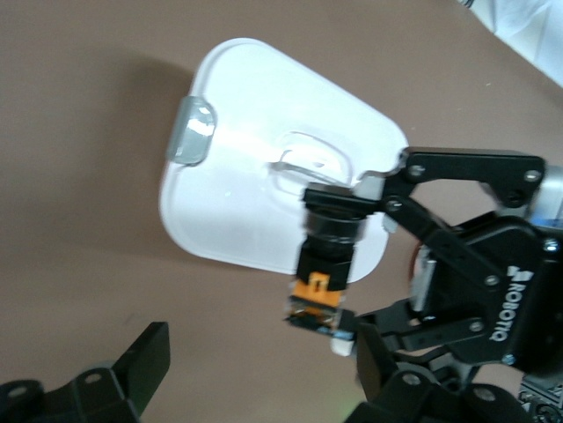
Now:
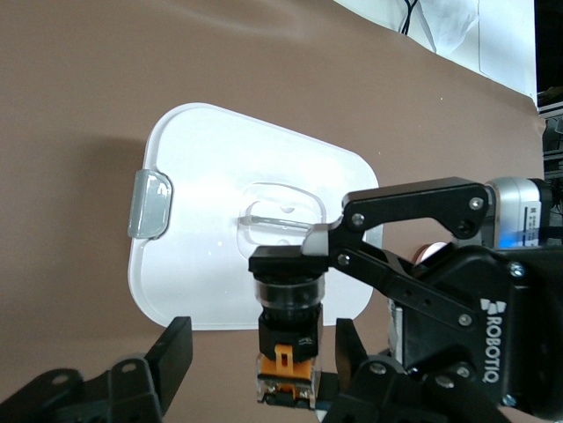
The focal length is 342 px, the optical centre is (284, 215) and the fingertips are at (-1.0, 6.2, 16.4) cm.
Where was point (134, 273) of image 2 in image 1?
[167, 195]
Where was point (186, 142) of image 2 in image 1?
[236, 76]
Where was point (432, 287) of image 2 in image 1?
[469, 246]
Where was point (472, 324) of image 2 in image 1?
[497, 286]
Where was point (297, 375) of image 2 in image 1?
[326, 302]
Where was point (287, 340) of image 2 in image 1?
[324, 269]
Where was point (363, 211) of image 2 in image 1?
[423, 163]
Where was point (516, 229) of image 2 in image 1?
[549, 216]
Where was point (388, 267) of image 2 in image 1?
[432, 221]
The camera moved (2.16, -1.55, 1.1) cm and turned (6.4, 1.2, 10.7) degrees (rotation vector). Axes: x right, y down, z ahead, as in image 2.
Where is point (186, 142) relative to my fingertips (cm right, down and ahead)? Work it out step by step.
Same point in image 1: (236, 76)
Lens distortion: small
With the camera's turn undone = (236, 76) rotated by (-6.4, -1.2, -10.7) degrees = (210, 130)
Shift in x = 210 - 186 = 24 px
Pixels from centre = 210 - 284 = -74 px
Depth = (focal length * move right - pixels from centre * move ahead) / shift = (342 * 2.16 - (-74) * 1.1) / 24 = (738.72 - (-81.4)) / 24 = 820.12 / 24 = 34.2 cm
Right of the camera = (x - centre x) * depth / focal length = (186 - 284) * 34.2 / 342 = -9.8 cm
Down from the camera = (y - centre y) * depth / focal length = (142 - 215) * 34.2 / 342 = -7.3 cm
From the fingertips = (right, down, depth) - fingertips = (-9.8, -7.3, 34.2) - (-1.0, 6.2, 16.4) = (-8.8, -13.5, 17.8) cm
If I closed now, would that point be between the fingertips? no
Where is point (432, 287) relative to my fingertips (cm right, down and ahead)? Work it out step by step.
Same point in image 1: (469, 246)
Lens distortion: small
With the camera's turn undone = (469, 246) rotated by (-6.4, -1.2, -10.7) degrees = (468, 250)
Shift in y = 250 - 287 = -37 px
Pixels from centre = 250 - 215 = 35 px
Depth = (focal length * move down - pixels from centre * move ahead) / shift = (342 * (-1.55) - 35 * 1.1) / (-37) = (-530.1 - 38.5) / (-37) = -568.6 / (-37) = 15.4 cm
Right of the camera = (x - centre x) * depth / focal length = (432 - 284) * 15.4 / 342 = 6.7 cm
Down from the camera = (y - centre y) * depth / focal length = (287 - 215) * 15.4 / 342 = 3.2 cm
From the fingertips = (right, down, depth) - fingertips = (6.7, 3.2, 15.4) - (-1.0, 6.2, 16.4) = (7.7, -3.0, -1.0) cm
If I closed now, would that point be between the fingertips? no
